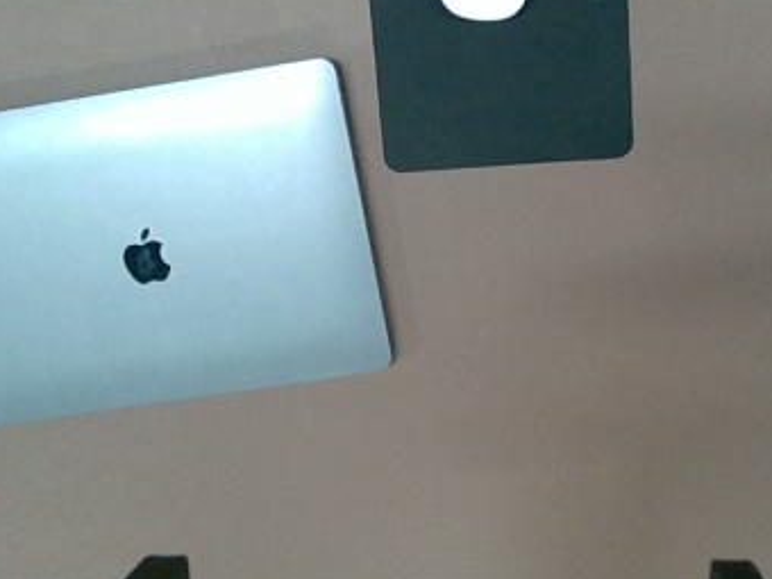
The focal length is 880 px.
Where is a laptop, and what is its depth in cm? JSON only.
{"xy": [162, 241], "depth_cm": 58.9}
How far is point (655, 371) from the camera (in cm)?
62.2
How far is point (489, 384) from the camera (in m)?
0.624
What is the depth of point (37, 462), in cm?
63.7
